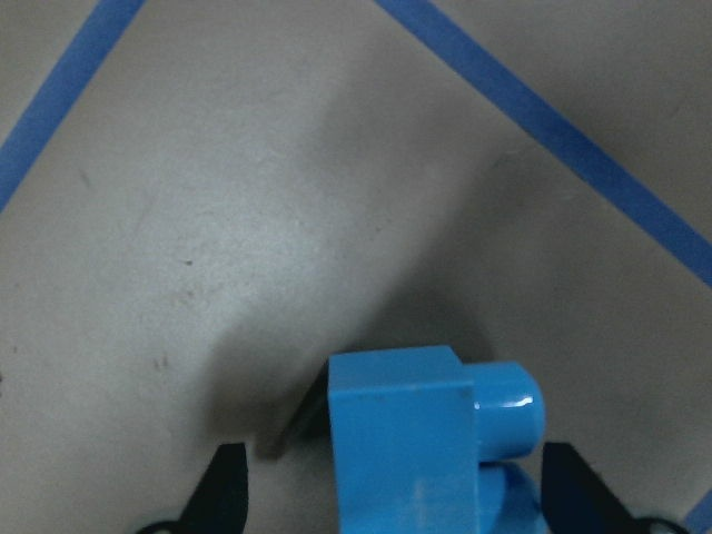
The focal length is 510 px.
what is distance of the surface at 432,138 to the camera
Looks like 5.8 inches.
Depth reading at the surface at 642,259?
6.0 inches, roughly.
From where this photo was taken, how far away is the surface at 277,85?
It's roughly 5.7 inches from the lens.
For this image, determine the depth of the surface at 535,227.
Somewhere near 5.9 inches.
What's the range from the camera to the surface at 142,197?
Depth: 5.8 inches.
Work out how far the surface at 290,470 is from the camera's viewpoint.
That's 6.3 inches.
